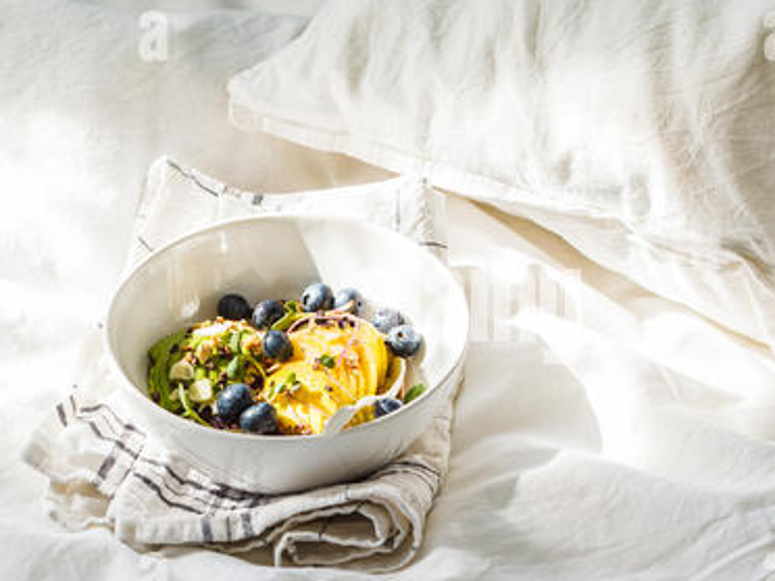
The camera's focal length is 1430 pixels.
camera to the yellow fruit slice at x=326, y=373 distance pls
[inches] 25.4 inches.
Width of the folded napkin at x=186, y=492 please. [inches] 6.7 inches.
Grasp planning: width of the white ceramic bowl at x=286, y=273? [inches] 6.8 inches.
